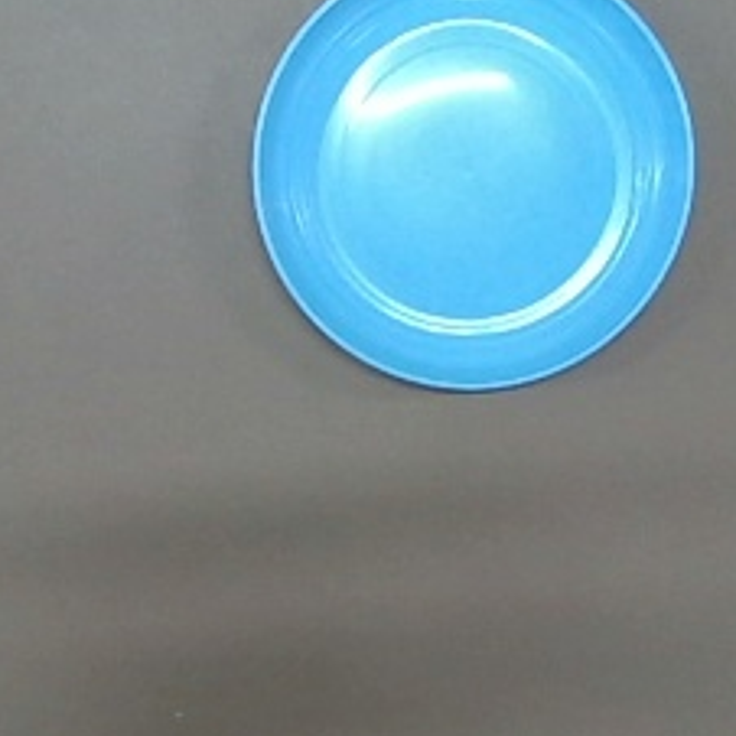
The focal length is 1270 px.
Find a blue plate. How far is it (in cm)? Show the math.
Location: (473, 144)
Opposite edges: (255, 167), (692, 167)
Apparent size = 692 - 255 = 437 px
True size ~ 19.6 cm
Depth = focal length * true size / apparent size = 1270 * 19.6 / 437 = 57.0 cm
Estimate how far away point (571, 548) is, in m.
0.61
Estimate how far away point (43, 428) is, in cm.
59.8
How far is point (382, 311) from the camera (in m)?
0.58
